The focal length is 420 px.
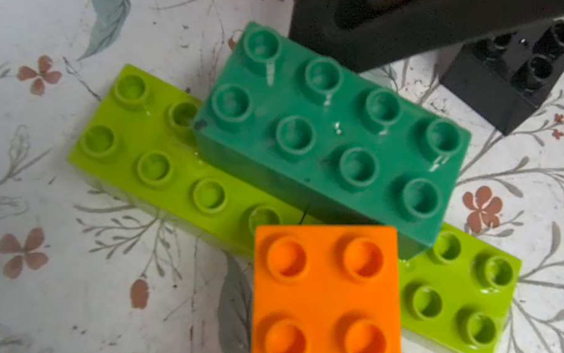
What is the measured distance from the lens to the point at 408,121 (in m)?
0.10

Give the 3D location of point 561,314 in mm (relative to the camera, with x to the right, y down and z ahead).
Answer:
(91, 42, 121)

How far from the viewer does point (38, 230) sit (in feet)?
0.42

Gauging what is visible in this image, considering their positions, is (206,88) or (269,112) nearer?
(269,112)

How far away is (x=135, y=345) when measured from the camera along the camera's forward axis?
0.12 m

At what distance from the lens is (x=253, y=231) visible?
105mm

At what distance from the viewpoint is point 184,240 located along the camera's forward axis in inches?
5.03

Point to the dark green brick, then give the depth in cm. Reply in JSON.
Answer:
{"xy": [333, 149], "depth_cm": 9.5}

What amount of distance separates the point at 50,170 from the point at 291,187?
0.259ft

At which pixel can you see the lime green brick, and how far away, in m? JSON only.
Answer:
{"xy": [465, 290], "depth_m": 0.104}

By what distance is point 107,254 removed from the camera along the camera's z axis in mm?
127

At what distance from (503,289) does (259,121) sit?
2.94 inches

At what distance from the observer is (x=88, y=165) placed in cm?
12.0

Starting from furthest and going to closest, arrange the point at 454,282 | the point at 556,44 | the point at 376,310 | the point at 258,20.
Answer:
the point at 258,20
the point at 556,44
the point at 454,282
the point at 376,310

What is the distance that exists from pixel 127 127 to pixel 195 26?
0.05m

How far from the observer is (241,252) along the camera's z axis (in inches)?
4.52

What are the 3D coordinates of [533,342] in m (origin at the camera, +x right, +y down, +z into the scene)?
(0.080, 0.049, 0.118)

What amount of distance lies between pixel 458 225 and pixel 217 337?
0.269 feet

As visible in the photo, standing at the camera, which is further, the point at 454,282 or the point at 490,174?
the point at 490,174
